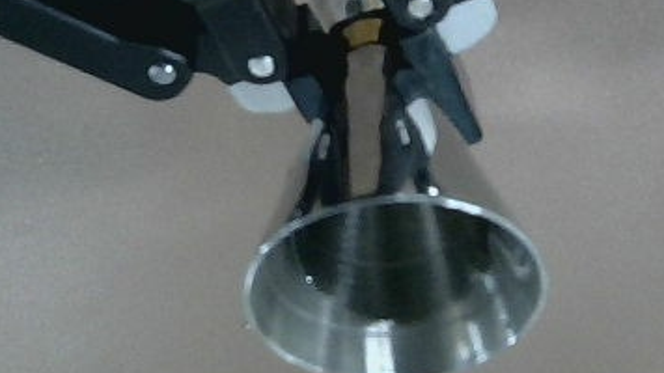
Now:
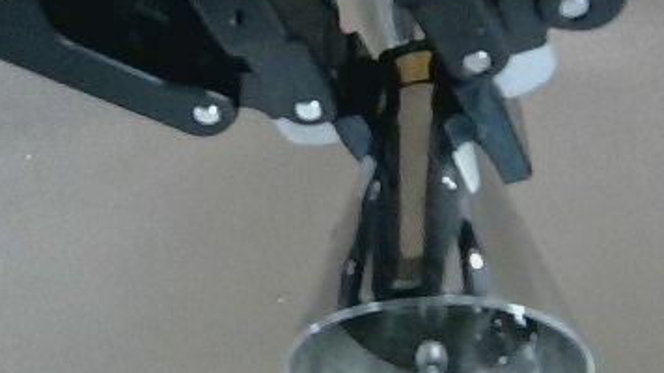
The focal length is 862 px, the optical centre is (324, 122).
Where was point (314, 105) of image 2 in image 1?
[266, 61]
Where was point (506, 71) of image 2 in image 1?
[449, 22]
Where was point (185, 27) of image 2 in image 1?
[138, 0]
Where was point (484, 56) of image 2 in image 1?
[426, 1]
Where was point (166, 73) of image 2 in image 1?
[121, 34]
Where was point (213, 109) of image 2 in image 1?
[168, 68]
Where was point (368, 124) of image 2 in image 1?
[319, 82]
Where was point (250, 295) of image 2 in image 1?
[218, 322]
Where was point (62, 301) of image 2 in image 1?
[25, 340]
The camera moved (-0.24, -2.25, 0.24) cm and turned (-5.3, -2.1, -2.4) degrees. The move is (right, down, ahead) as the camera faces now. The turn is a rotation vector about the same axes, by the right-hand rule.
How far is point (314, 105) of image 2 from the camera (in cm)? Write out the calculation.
Match in image 1: (266, 61)
Lens distortion: small
Without the rotation = (266, 61) rotated by (5.3, 2.1, 2.4) degrees = (302, -21)
Disparity in y = -21 - 105 = -126 px
Pixels from centre = -21 - 122 = -143 px
Depth = (focal length * move down - pixels from centre * move ahead) / disparity = (862 * (-2.25) - (-143) * 0.24) / (-126) = (-1939.5 - (-34.32)) / (-126) = -1905.18 / (-126) = 15.1 cm
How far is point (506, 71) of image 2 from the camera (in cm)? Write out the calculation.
Match in image 1: (449, 22)
Lens distortion: small
Without the rotation = (449, 22) rotated by (5.3, 2.1, 2.4) degrees = (489, -55)
Disparity in y = -55 - 71 = -126 px
Pixels from centre = -55 - 122 = -177 px
Depth = (focal length * move down - pixels from centre * move ahead) / disparity = (862 * (-2.25) - (-177) * 0.24) / (-126) = (-1939.5 - (-42.48)) / (-126) = -1897.02 / (-126) = 15.1 cm
